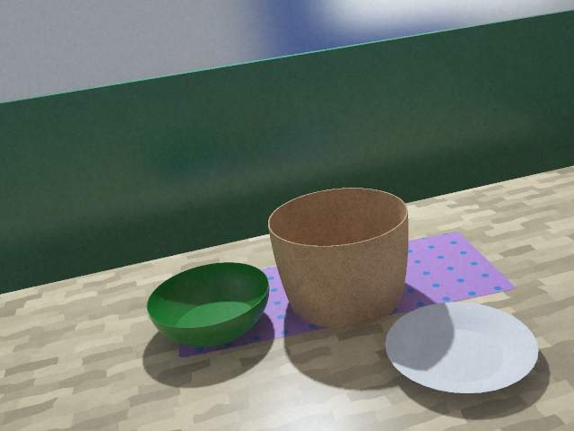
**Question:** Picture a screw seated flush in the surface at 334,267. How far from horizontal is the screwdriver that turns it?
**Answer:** 2 deg

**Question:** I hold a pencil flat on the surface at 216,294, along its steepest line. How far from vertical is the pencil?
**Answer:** 45 deg

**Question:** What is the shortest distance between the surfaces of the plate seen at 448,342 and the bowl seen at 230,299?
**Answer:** 210 millimetres

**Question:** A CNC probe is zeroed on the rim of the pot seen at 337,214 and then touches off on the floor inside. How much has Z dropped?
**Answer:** 161 millimetres

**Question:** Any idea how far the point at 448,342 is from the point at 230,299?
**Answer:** 412 millimetres

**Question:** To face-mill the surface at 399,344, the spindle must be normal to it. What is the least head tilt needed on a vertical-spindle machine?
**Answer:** 29 deg

